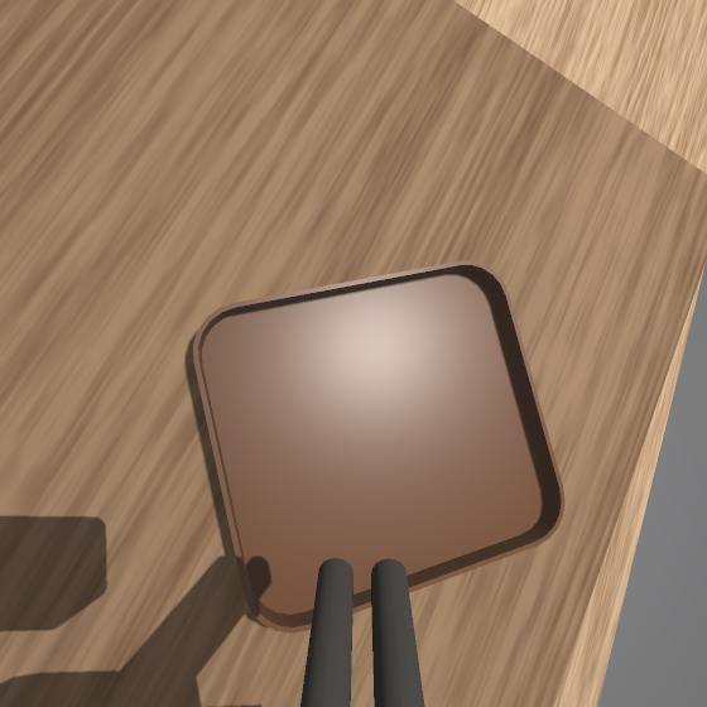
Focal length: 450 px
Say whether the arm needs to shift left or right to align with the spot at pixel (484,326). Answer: right
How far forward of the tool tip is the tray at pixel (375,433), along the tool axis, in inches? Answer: roughly 4.0 inches
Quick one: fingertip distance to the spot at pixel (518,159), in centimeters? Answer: roughly 23.3 centimeters
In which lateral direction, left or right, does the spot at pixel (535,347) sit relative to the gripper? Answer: right
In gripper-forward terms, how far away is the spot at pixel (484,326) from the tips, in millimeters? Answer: roughly 132 millimeters
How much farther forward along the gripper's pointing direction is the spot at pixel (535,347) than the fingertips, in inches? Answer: roughly 5.4 inches
